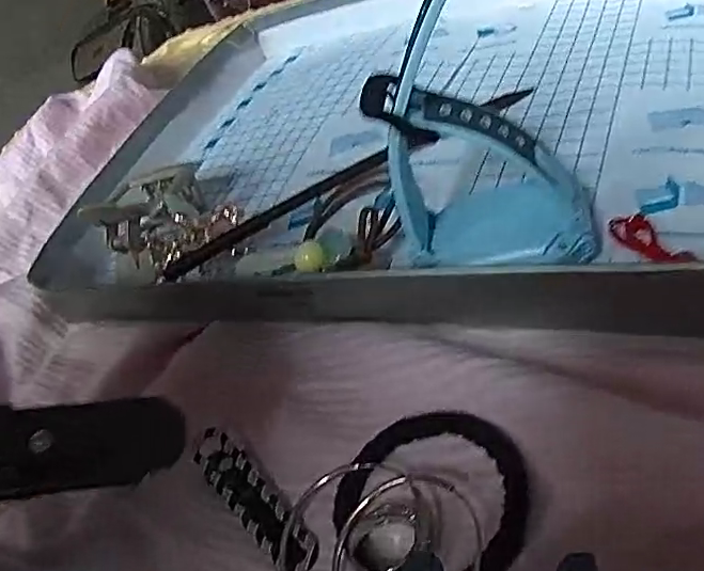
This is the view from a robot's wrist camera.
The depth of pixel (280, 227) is 0.28m.
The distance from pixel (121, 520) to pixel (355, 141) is 0.19m.
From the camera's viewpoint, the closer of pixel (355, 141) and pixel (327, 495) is pixel (327, 495).
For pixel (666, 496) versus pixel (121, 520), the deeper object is pixel (121, 520).
